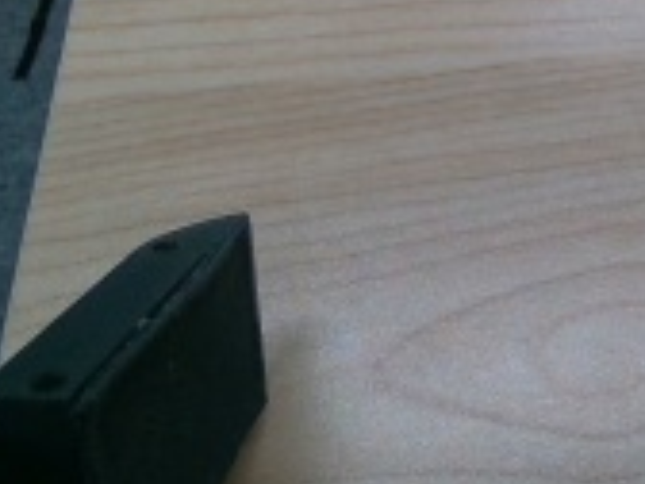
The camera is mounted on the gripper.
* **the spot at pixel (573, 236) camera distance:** 11 cm
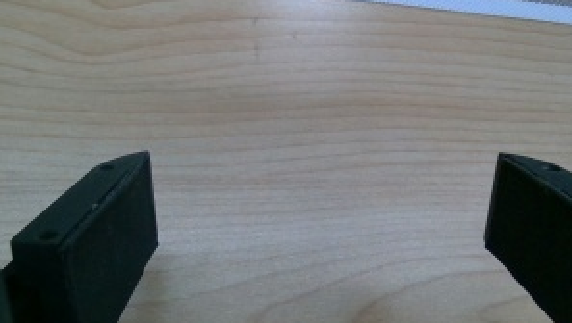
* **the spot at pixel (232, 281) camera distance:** 12 cm
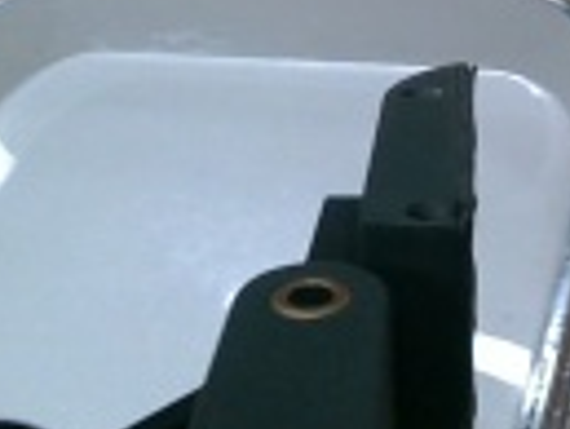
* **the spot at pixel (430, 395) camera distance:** 8 cm
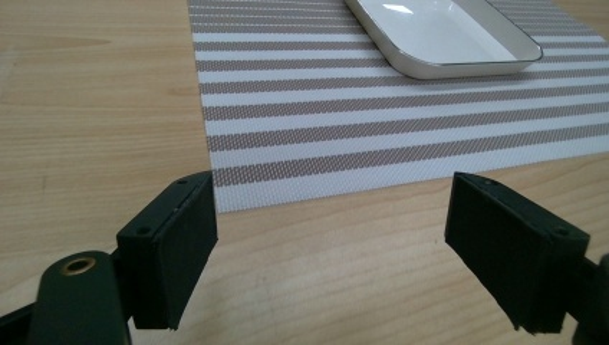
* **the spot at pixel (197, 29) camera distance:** 23 cm
